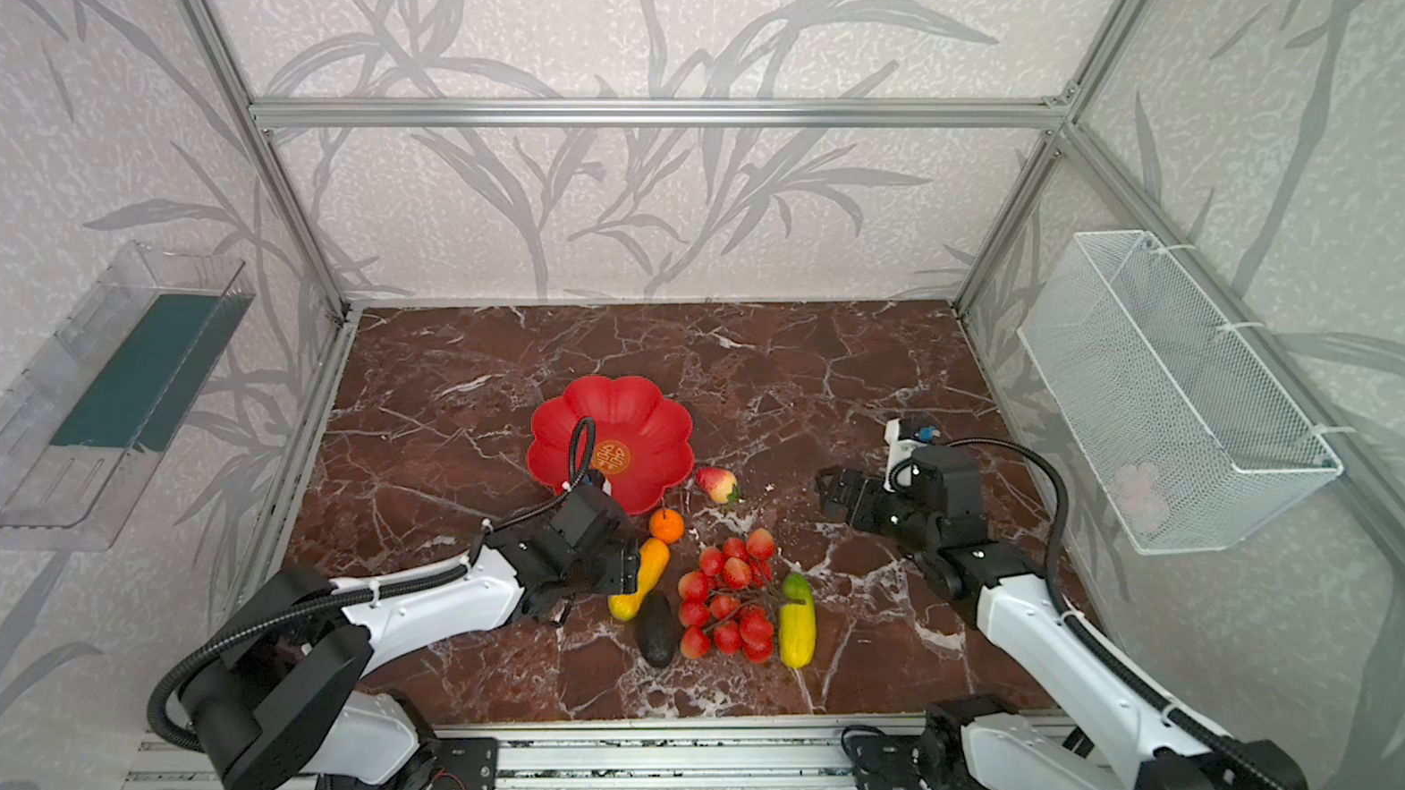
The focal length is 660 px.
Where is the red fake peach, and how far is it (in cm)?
(722, 485), 94.9 cm
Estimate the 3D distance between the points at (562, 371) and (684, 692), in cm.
54.3
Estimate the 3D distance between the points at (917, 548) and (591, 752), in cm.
44.7
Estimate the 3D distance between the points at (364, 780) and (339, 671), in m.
0.266
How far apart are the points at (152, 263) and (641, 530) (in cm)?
70.4
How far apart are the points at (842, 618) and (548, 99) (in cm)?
83.5
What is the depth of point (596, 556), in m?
0.717
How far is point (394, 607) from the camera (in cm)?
49.5
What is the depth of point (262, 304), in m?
1.044
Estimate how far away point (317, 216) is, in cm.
111.6
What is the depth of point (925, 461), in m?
0.676
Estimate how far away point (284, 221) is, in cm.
108.1
